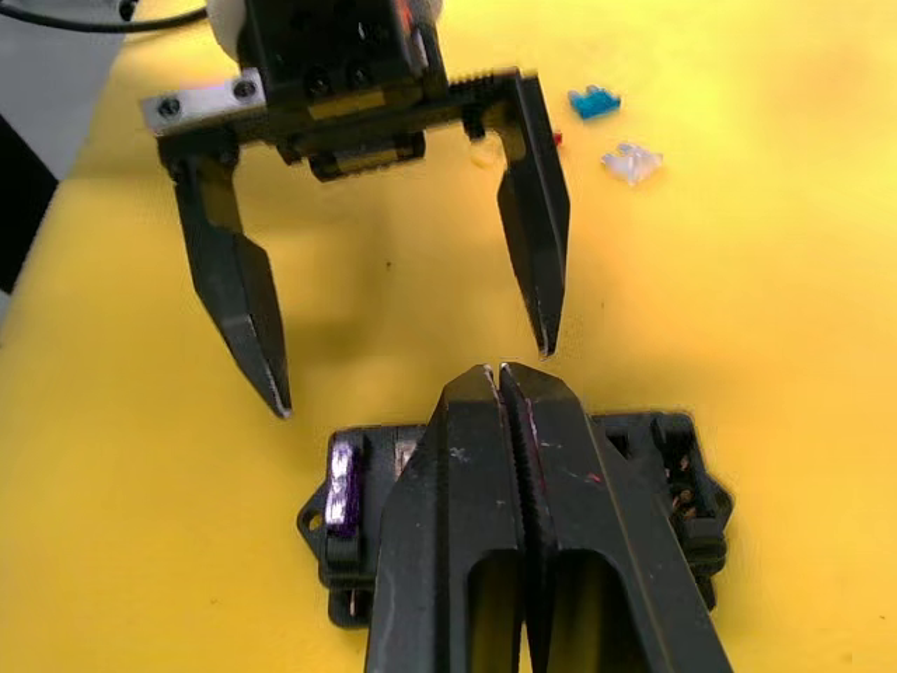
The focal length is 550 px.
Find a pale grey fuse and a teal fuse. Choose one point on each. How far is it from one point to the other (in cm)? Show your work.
Pale grey fuse: at (631, 163), depth ≈ 22.0 cm
Teal fuse: at (594, 100), depth ≈ 24.0 cm
Difference in the image plane ≈ 3.6 cm
Depth difference = 24.0 - 22.0 = 2.0 cm
Distance = sqrt(difference in the image plane^2 + depth difference^2) = sqrt(3.6^2 + 2.0^2) = 4.1 cm
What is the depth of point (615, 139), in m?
0.236
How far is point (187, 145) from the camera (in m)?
0.147
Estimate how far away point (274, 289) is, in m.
0.160
